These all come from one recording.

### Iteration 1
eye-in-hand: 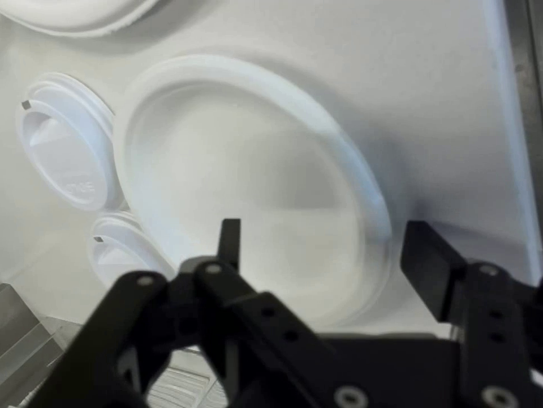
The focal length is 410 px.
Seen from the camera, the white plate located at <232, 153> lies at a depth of 8 in.
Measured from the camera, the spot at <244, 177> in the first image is 8 in away.

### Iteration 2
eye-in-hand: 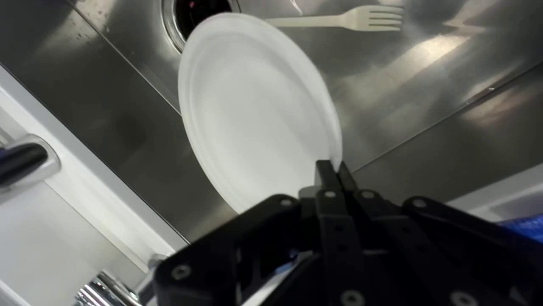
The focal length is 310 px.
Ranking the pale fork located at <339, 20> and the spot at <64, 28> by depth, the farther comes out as the spot at <64, 28>.
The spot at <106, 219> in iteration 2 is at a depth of 15 in.

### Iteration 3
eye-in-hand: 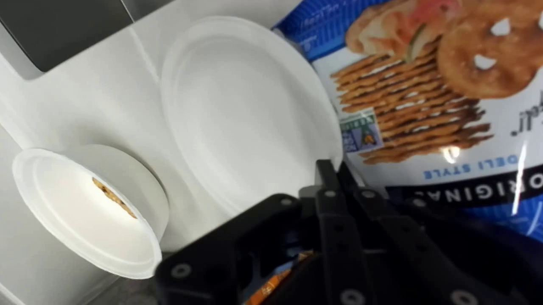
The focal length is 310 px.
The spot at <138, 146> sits 11 in from the camera.
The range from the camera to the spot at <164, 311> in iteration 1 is 4 in.
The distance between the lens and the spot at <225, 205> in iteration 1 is 8 in.
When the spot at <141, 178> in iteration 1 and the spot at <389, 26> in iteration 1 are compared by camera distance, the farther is the spot at <141, 178> in iteration 1.
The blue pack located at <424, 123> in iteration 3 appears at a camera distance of 5 in.
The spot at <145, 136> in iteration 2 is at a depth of 17 in.
